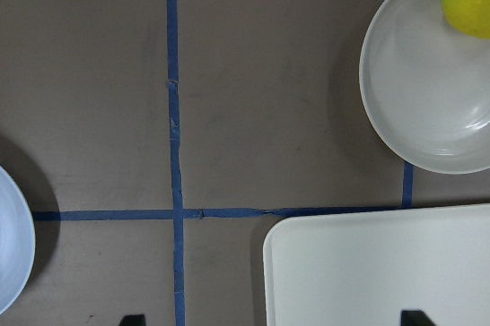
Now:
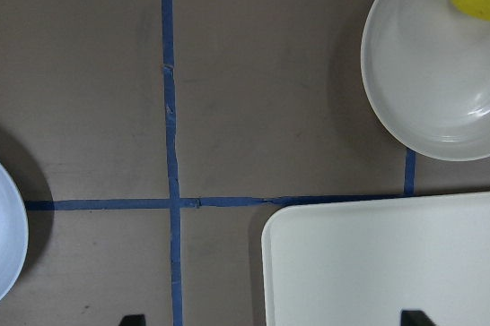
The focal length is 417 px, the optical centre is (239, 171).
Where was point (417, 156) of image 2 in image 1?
[415, 169]
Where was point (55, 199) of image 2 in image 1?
[61, 210]
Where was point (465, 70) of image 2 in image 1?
[461, 85]
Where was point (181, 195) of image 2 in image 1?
[185, 206]
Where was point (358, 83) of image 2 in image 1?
[357, 98]
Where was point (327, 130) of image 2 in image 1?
[326, 143]
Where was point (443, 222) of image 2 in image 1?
[441, 233]
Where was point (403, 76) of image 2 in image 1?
[400, 91]
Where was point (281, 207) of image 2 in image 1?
[282, 218]
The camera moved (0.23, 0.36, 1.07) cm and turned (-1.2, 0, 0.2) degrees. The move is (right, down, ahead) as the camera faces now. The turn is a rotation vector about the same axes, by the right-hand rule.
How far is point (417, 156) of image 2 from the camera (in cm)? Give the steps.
Match in image 1: (415, 169)
Lens distortion: small
Without the rotation = (415, 169) rotated by (1.2, 0, -0.2) degrees = (415, 160)
Parallax in y = 160 - 156 = 4 px, too small to triangulate
Estimated depth ≈ 42.1 cm
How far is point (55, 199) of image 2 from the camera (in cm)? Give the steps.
Match in image 1: (61, 210)
Lens distortion: small
Without the rotation = (61, 210) rotated by (1.2, 0, -0.2) degrees = (61, 202)
Parallax in x = 61 - 55 = 6 px, too small to triangulate
Estimated depth ≈ 41.4 cm
